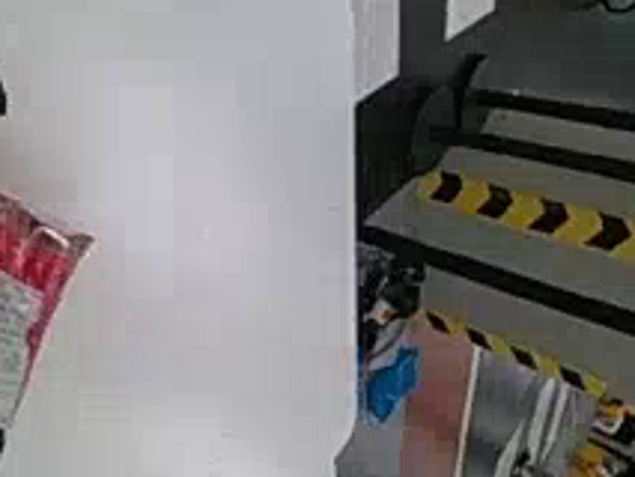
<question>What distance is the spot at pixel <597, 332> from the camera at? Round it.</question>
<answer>2.4 m</answer>
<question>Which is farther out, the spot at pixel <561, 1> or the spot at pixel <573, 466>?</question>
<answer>the spot at pixel <573, 466></answer>
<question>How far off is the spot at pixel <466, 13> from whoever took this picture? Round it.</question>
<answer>2.5 m</answer>
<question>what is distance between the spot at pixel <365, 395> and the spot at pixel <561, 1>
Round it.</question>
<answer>2.1 m</answer>
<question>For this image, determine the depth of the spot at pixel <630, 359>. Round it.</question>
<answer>2.4 m</answer>
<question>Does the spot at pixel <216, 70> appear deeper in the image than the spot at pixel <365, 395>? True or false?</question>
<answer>false</answer>
